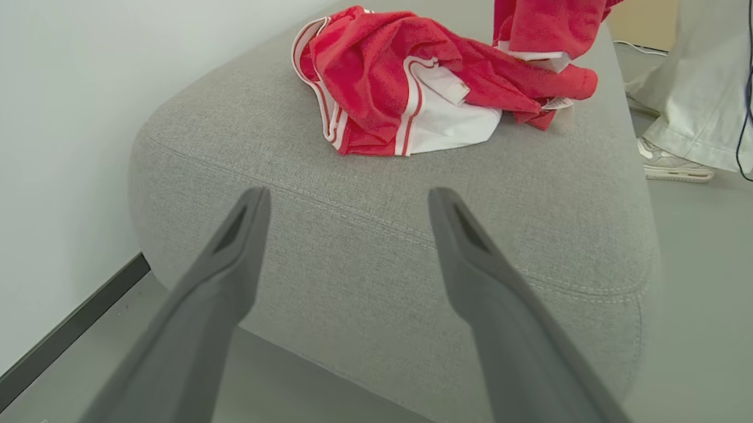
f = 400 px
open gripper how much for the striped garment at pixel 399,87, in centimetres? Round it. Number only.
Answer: 11
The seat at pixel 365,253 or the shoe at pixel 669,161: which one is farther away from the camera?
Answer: shoe
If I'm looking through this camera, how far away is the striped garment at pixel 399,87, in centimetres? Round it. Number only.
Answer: 35
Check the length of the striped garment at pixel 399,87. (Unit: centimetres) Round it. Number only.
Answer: 31
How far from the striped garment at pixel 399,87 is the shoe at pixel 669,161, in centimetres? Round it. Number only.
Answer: 97
